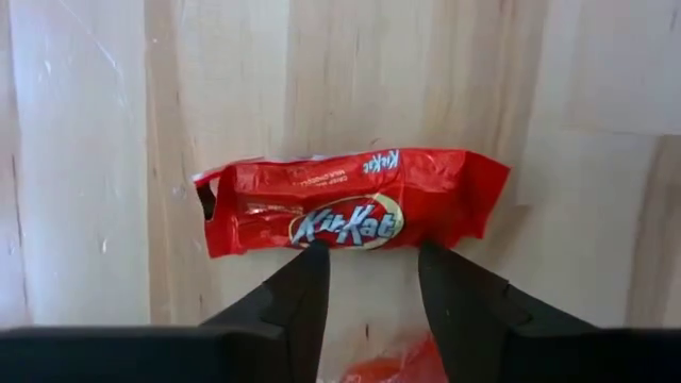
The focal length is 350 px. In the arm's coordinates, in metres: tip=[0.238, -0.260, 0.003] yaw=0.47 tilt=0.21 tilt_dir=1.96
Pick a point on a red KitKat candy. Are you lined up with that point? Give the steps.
Red KitKat candy: pixel (351, 202)
Going straight down, the gripper lands at: (373, 248)
Gap right in the image: about -0.008 m
Gap up in the image: about 0.017 m
Image right, in the arm's axes = (cos(yaw), sin(yaw)) = (cos(0.47), sin(0.47)) = (0.892, 0.453)
Image up, in the arm's axes = (-sin(yaw), cos(yaw)) = (-0.453, 0.892)
Move = gap right * image right + gap up * image up = -0.008 * (0.892, 0.453) + 0.017 * (-0.453, 0.892) = (-0.015, 0.012) m
Target = tip + move = (0.238, -0.260) + (-0.015, 0.012) = (0.223, -0.248) m
Length of the move = sqrt((-0.015)^2 + 0.012^2) = 0.019 m
Lined up (within 0.02 m)? 0.019 < 0.02, so yes
